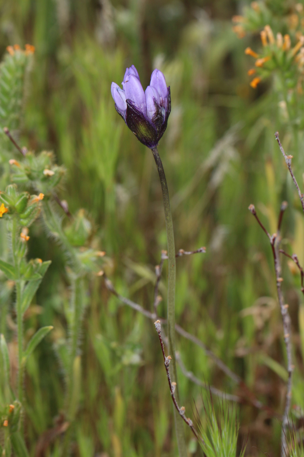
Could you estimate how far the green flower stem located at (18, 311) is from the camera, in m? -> 0.175 m
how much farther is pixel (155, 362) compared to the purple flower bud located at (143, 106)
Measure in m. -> 0.093 m
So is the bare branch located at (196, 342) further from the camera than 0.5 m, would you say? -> No
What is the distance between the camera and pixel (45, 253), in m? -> 0.265 m
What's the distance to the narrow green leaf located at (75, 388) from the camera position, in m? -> 0.205 m
